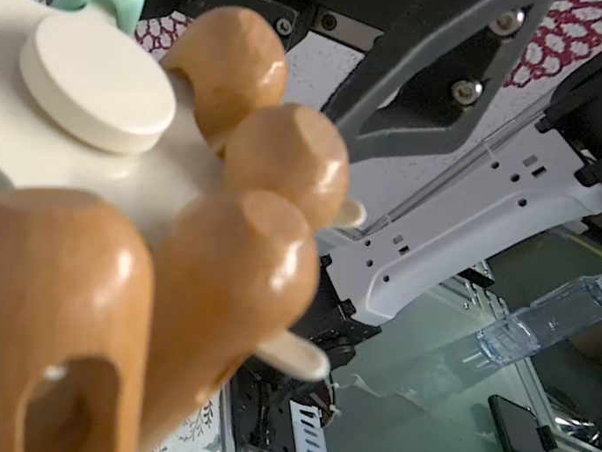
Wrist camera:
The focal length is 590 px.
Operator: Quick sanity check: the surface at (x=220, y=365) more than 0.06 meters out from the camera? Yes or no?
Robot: Yes
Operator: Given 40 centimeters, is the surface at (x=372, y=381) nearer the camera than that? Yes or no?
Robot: No
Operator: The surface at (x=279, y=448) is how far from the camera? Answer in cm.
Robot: 62.0 centimeters or so.
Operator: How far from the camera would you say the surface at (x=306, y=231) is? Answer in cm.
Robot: Close to 8.4 centimeters.
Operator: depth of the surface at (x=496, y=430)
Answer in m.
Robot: The camera is 0.921 meters from the surface at (x=496, y=430).
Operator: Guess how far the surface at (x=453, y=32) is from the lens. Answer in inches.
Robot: The camera is 6.5 inches from the surface at (x=453, y=32).
